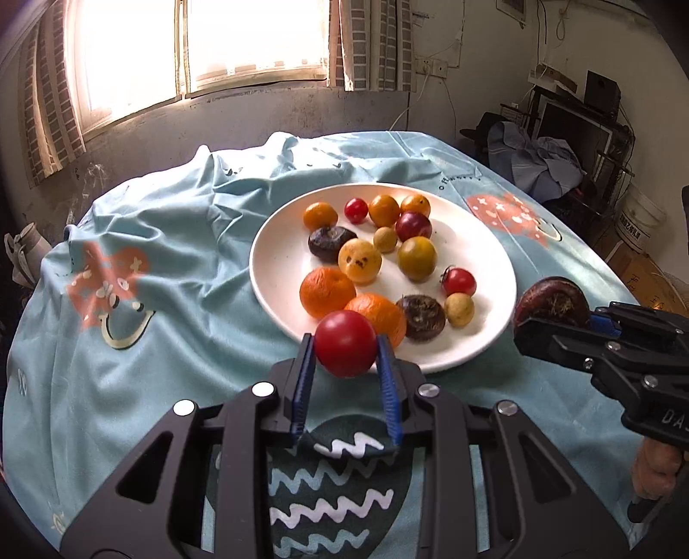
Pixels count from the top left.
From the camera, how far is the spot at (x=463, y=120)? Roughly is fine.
1.08 m
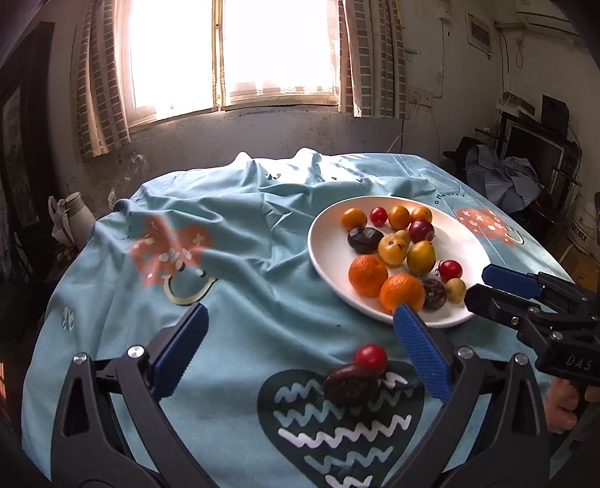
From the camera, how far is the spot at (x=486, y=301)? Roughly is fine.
0.10 m
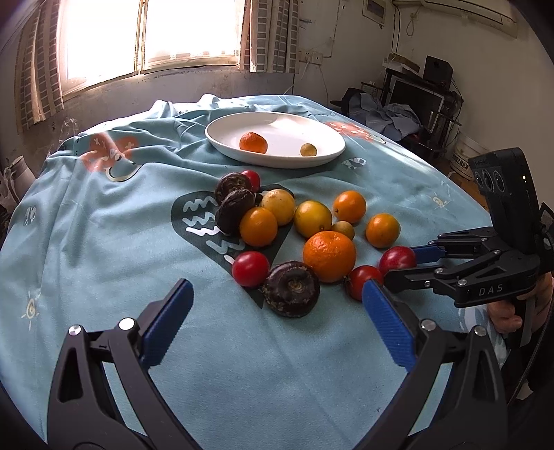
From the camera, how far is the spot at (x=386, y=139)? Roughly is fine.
0.52 m
